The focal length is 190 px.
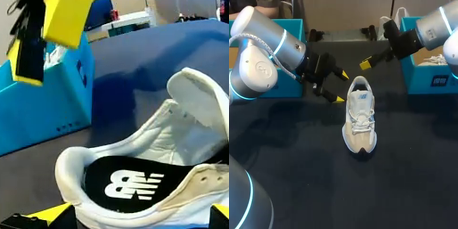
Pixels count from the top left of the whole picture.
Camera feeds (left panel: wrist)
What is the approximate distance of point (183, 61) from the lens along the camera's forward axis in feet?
1.59

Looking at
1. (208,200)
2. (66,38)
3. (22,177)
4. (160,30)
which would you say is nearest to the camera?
(66,38)

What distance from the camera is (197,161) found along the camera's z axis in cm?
19.0

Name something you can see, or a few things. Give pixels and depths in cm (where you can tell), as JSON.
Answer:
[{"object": "tongue", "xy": [208, 109]}, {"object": "insole", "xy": [124, 184], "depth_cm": 16.6}]

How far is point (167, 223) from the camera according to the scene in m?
0.12

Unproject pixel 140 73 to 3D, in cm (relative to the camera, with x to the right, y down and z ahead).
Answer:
(6.6, -10.8, 48.5)

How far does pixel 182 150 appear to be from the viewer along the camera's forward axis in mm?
187

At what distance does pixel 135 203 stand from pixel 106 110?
0.26 metres

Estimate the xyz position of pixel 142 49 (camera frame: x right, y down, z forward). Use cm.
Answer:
(9.0, -22.9, 63.0)

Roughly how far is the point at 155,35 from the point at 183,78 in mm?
707

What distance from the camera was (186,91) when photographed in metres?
0.13

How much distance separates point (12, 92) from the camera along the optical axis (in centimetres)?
30.0

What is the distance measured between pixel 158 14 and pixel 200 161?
223.1cm

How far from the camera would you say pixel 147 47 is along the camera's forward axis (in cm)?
63.4

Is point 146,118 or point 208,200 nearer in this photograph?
point 208,200

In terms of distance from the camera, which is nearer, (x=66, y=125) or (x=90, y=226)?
(x=90, y=226)

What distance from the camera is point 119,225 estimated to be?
12.8 cm

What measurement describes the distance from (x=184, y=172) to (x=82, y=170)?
4.06 inches
